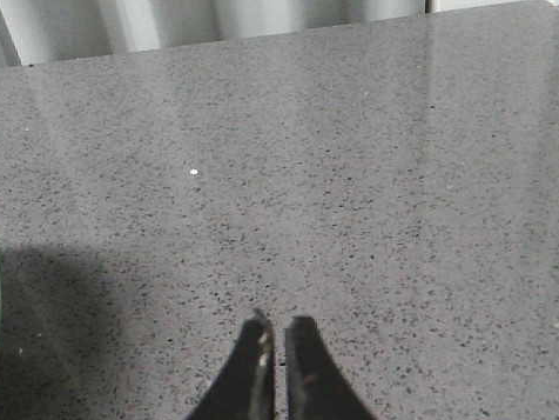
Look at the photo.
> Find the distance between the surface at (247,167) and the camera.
416 mm.
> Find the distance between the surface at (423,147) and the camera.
412 mm.
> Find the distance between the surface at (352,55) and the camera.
555 mm.
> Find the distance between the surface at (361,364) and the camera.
270 mm.
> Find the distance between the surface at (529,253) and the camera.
316 mm.
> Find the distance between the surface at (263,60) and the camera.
569 mm.
